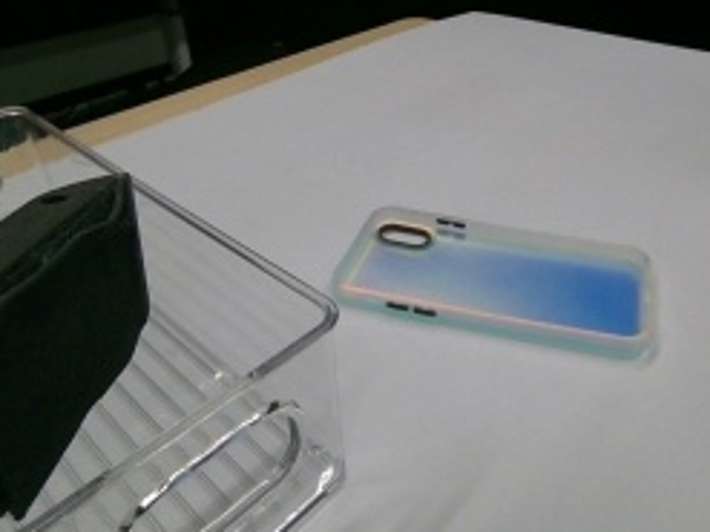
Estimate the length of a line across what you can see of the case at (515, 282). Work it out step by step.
Actual size ≈ 15.4 cm
Edge pixels: (349, 252), (655, 309)
Size in the image = √((655 − 349)² + (309 − 252)²) = 311 px
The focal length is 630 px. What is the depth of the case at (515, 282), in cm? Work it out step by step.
Depth = focal length × actual size / size in the image = 630 × 15.4 / 311 = 31.2 cm
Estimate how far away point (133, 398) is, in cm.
25.0
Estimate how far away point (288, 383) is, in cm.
17.8
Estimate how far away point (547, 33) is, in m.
0.695
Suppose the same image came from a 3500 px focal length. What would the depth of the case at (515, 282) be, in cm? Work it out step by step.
Depth = focal length × actual size / size in the image = 3500 × 15.4 / 311 = 173.3 cm
